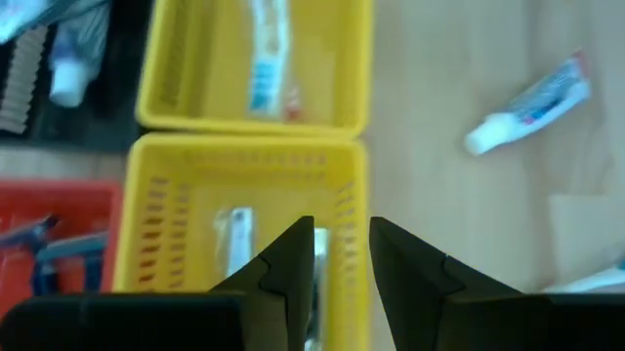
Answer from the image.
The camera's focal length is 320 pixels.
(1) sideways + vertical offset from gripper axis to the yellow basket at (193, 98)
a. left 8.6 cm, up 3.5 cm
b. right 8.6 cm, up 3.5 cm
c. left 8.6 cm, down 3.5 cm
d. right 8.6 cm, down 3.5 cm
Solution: a. left 8.6 cm, up 3.5 cm
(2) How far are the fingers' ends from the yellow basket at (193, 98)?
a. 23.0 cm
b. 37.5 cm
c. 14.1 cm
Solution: c. 14.1 cm
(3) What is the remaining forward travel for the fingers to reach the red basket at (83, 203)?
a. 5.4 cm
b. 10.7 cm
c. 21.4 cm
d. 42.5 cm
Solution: a. 5.4 cm
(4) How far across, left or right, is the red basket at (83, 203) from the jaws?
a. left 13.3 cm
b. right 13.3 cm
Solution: a. left 13.3 cm
